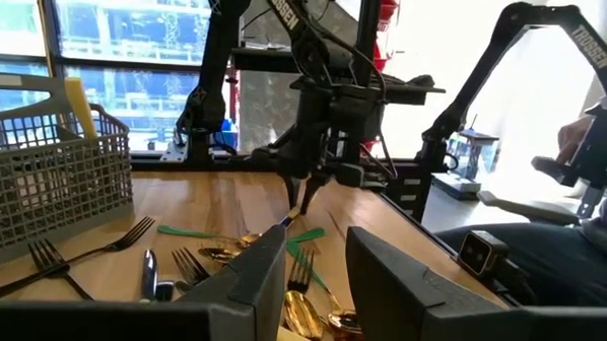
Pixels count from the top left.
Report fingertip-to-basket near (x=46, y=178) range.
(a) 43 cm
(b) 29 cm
a

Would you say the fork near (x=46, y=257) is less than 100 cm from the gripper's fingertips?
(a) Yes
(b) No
a

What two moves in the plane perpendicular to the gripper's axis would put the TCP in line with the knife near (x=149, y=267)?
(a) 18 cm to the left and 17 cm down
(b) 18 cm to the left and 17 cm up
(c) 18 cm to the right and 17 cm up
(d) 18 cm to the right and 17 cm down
a

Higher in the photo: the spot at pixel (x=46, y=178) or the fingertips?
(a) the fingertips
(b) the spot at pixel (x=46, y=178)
b

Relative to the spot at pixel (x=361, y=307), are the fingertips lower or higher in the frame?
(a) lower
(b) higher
b

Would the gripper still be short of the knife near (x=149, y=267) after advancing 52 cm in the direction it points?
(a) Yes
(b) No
b

